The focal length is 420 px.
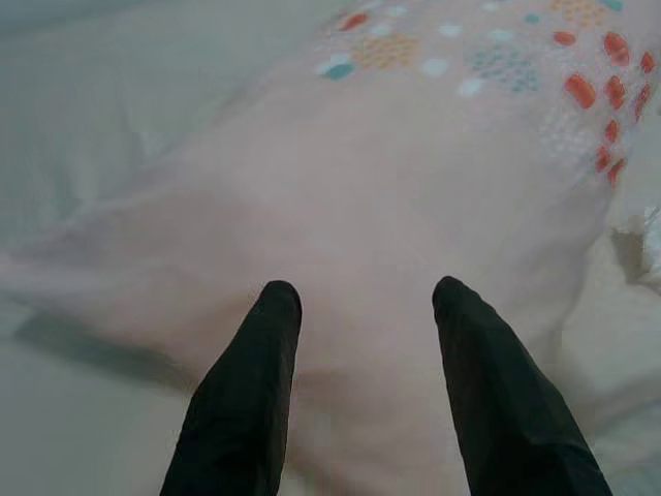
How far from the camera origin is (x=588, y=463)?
0.06 m

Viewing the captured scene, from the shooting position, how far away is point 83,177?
0.56 metres

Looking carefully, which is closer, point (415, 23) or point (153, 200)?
point (153, 200)

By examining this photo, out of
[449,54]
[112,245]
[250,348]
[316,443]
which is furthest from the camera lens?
[449,54]

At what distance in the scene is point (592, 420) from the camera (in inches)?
13.62

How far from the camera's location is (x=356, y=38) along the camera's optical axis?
36.5cm

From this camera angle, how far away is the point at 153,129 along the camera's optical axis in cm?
59.0

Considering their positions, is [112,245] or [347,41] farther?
[347,41]

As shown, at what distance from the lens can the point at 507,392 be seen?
0.07 m

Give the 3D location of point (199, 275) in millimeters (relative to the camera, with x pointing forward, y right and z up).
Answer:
(255, -77, -14)

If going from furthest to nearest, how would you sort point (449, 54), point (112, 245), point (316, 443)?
1. point (449, 54)
2. point (112, 245)
3. point (316, 443)

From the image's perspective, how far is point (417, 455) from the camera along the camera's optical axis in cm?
23.6

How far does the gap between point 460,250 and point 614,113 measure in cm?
21.1

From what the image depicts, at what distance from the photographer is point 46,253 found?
313mm

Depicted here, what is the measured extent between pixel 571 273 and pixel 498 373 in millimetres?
265

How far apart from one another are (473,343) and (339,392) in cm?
16.7

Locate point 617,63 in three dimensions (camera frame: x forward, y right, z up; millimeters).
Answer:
(353, 240, 157)

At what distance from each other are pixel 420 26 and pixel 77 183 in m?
0.46

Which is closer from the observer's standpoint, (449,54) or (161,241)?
(161,241)

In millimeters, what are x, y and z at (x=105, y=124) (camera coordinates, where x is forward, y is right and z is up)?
(611, -320, 182)

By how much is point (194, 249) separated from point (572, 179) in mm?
261

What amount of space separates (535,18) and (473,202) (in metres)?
0.21

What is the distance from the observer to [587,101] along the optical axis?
12.85 inches
